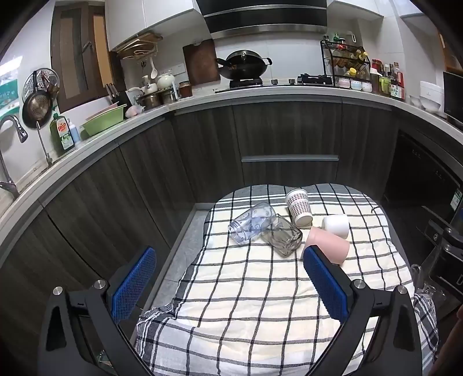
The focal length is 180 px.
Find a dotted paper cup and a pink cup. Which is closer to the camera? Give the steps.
Dotted paper cup: at (299, 206), depth ~ 46.7 cm
Pink cup: at (330, 244), depth ~ 34.0 cm
Depths: 34.0 < 46.7
Answer: pink cup
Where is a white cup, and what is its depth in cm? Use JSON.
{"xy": [336, 226], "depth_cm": 38.0}
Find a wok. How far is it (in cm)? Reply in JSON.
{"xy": [244, 67], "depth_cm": 85.2}
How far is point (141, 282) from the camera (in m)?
0.083
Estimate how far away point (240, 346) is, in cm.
24.7
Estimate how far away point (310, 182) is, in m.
1.035
